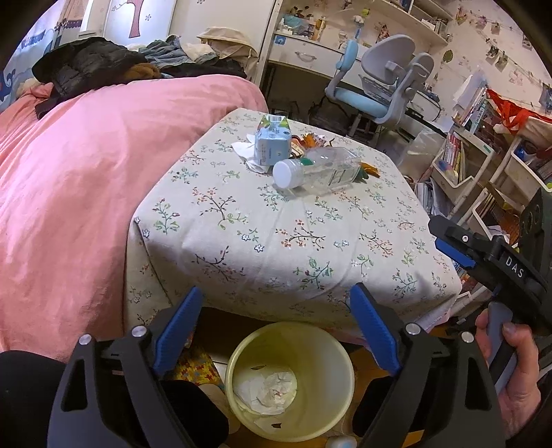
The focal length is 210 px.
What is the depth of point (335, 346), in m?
0.320
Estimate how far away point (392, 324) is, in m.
0.072
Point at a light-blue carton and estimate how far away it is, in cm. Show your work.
Position in the image: (270, 143)
Endpoints: (254, 142), (291, 143)
Size in pixels = sqrt((291 - 254)**2 + (143 - 142)**2) = 37 px
Actual size ~ 5.2 cm
Distance from the camera = focal length * actual size / size in pixels = 210 * 5.2 / 37 = 29.5 cm
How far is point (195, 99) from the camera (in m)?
0.401
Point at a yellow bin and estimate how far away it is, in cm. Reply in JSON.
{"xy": [291, 382], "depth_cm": 43.1}
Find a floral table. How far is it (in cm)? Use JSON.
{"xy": [276, 248], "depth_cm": 21.4}
